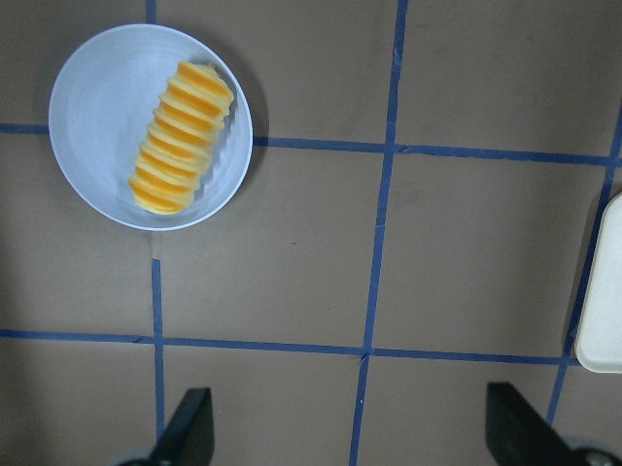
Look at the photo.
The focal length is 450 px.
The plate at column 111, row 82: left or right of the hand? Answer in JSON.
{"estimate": "left"}

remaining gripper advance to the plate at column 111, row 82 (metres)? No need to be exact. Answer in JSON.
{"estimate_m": 0.31}

